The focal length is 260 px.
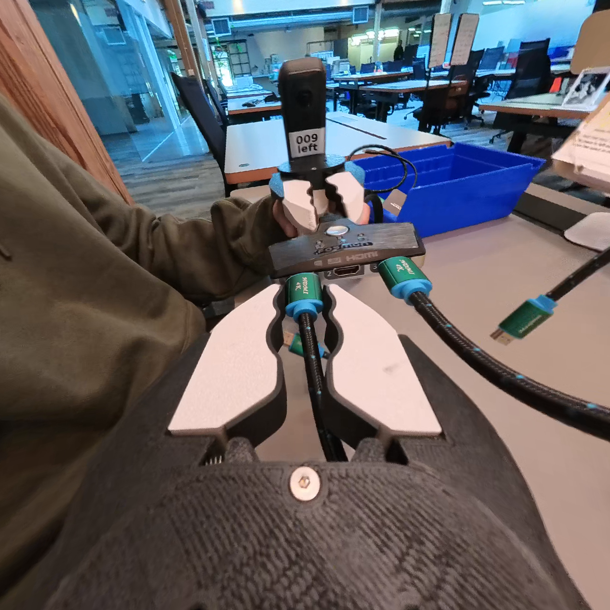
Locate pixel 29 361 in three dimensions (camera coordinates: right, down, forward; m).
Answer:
(-0.198, 0.040, 0.184)

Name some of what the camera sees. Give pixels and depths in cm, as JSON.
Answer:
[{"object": "green HDMI plug", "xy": [303, 288], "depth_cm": 12.9}, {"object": "blue bin", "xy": [462, 185], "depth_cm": 41.9}]

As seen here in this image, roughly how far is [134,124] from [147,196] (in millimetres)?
2518

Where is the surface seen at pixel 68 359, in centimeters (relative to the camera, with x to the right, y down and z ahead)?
(-18.9, 4.3, 20.5)

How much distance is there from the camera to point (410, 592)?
0.125ft

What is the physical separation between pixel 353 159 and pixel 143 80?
5.848 m

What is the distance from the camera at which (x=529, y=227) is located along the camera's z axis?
488mm

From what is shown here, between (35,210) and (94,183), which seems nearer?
(35,210)

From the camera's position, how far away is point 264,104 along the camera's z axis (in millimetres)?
2614

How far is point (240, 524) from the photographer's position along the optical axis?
0.045 meters

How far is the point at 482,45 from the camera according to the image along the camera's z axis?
4.797 meters

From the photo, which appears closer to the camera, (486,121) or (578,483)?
(578,483)

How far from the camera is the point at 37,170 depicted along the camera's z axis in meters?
0.259

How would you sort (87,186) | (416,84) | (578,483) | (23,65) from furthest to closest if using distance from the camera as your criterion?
1. (416,84)
2. (23,65)
3. (87,186)
4. (578,483)

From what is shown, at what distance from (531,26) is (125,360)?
7194mm

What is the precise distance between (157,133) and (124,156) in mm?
860

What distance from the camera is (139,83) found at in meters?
4.451

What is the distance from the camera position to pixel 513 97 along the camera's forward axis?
3.379 m
